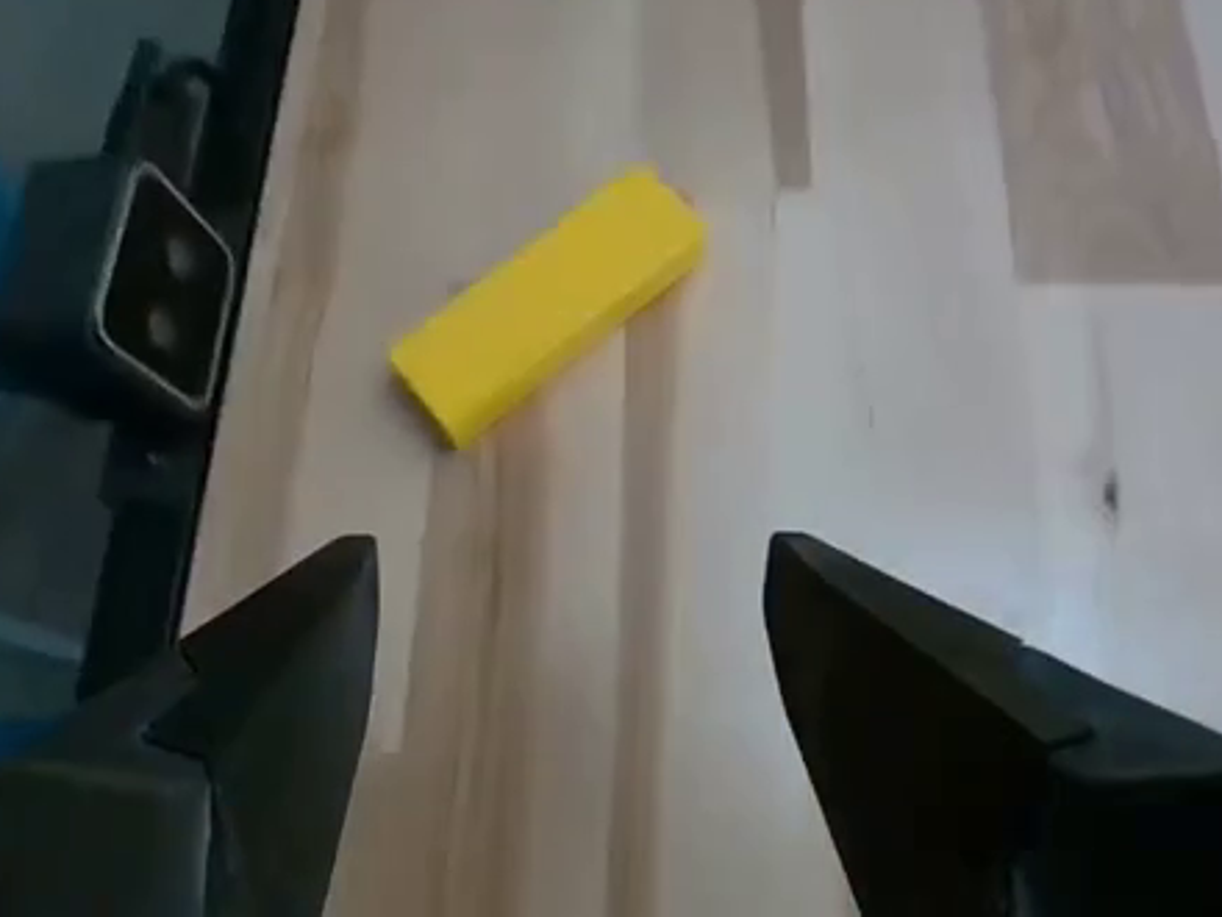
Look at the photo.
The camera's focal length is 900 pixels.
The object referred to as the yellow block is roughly 3.0 inches long.
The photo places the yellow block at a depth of 7.9 inches.
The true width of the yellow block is 1.1 inches.
